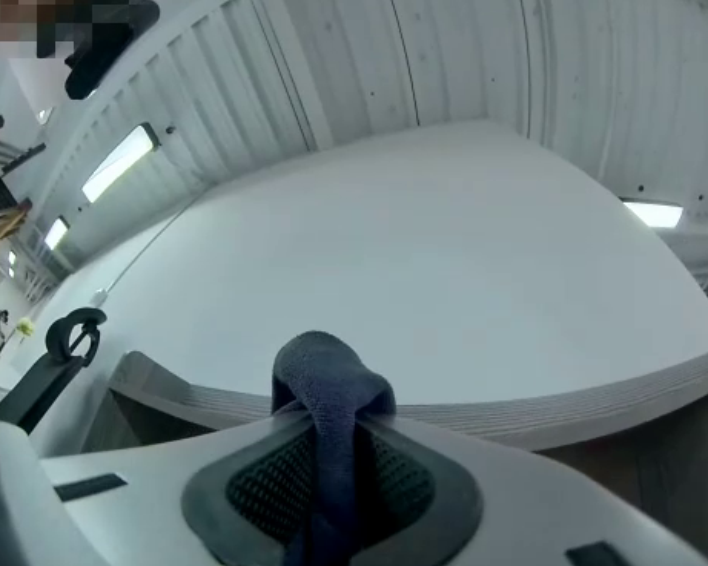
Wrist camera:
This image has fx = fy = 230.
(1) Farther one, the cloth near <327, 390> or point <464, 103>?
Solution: point <464, 103>
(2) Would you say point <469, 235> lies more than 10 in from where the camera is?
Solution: yes
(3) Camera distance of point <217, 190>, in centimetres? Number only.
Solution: 143.7
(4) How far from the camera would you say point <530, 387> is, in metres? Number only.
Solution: 0.221
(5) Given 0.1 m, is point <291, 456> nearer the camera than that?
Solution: yes
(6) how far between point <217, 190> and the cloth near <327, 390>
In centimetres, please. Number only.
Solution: 178.4
